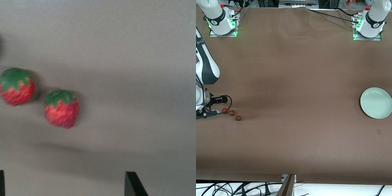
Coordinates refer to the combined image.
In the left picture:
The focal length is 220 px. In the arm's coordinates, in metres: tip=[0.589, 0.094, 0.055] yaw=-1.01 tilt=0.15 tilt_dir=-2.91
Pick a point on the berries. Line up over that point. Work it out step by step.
Berries: at (16, 86)
Where the gripper would land: (72, 141)
Offset right in the image ≈ -0.044 m
Offset up in the image ≈ 0.064 m
Image right, in the arm's axes = (cos(yaw), sin(yaw)) = (cos(-1.01), sin(-1.01)) = (0.532, -0.847)
Image up, in the arm's axes = (-sin(yaw), cos(yaw)) = (0.847, 0.532)
Move = offset right × image right + offset up × image up = -0.044 × (0.532, -0.847) + 0.064 × (0.847, 0.532) = (0.031, 0.071) m
New position = tip + move = (0.589, 0.094) + (0.031, 0.071) = (0.620, 0.165) m
Distance to move = √(0.031² + 0.071²) = 0.077 m
Lined up already (within 0.02 m)? 0.077 ≥ 0.02, so no
